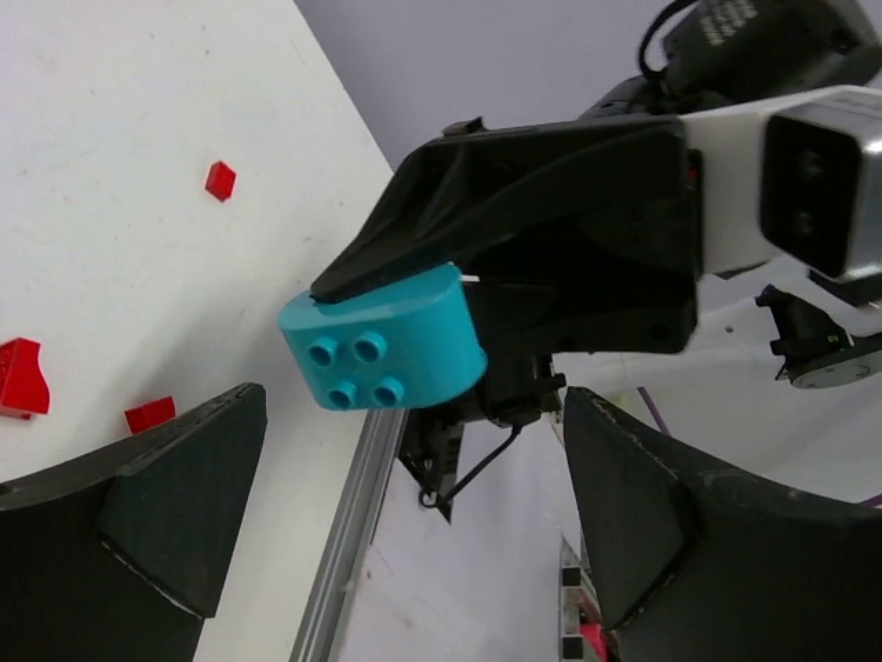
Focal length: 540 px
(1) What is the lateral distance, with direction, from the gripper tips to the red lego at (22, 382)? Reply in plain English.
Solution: About 17.5 cm left.
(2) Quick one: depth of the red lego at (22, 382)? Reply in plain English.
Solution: Looks like 23.6 cm.
